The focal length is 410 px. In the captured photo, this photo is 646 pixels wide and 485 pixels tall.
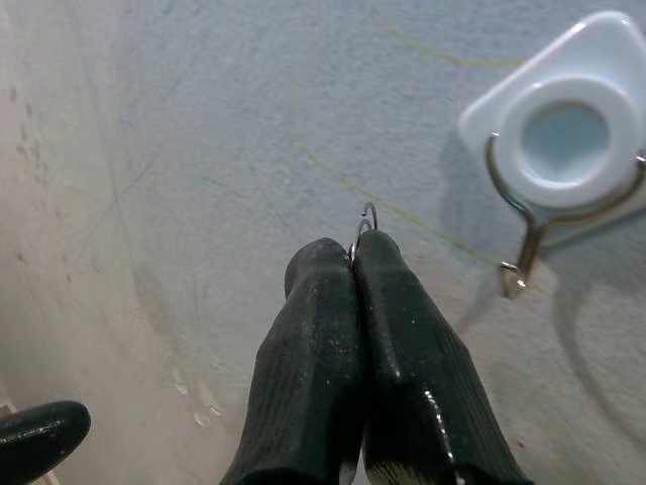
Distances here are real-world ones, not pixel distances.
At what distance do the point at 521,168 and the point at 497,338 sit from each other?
5.6 cm

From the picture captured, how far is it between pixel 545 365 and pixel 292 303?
93mm

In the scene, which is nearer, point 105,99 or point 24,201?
point 105,99

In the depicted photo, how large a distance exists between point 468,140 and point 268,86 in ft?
0.282

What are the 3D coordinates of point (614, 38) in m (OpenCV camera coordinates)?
(0.062, -0.042, 0.086)

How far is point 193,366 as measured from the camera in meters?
0.279

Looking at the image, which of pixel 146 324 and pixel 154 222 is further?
pixel 146 324

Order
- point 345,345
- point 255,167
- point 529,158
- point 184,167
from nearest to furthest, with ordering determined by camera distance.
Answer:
1. point 345,345
2. point 529,158
3. point 255,167
4. point 184,167

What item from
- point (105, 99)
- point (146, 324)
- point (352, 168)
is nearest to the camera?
point (352, 168)

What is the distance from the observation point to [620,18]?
0.281ft

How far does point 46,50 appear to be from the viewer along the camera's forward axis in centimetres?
29.6

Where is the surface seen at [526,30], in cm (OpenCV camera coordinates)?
(5.0, -5.0, 9.9)

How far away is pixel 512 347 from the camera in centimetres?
12.7

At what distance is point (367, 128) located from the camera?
13.8 centimetres

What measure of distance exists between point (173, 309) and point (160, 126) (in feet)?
0.399

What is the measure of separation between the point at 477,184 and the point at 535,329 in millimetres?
47

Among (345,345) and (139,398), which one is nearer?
(345,345)

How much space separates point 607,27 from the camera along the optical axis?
0.285 feet

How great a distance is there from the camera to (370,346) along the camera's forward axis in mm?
63

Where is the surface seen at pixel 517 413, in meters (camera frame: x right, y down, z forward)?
(0.064, 0.058, 0.133)

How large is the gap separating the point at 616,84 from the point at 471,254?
0.056 m

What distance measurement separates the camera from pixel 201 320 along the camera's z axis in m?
0.254

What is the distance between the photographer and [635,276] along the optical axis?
101 mm
